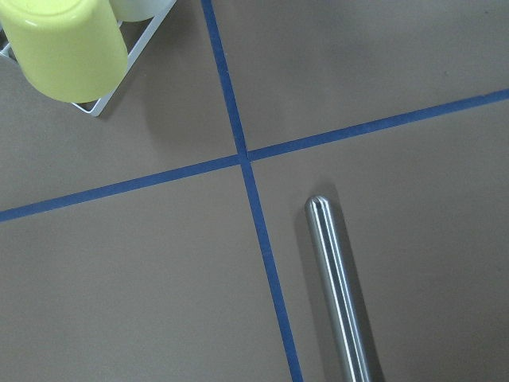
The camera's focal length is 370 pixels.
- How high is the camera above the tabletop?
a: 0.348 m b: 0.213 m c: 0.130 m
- a: 0.348 m
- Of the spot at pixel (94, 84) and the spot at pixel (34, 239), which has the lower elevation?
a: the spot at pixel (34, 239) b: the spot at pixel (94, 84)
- a: the spot at pixel (34, 239)
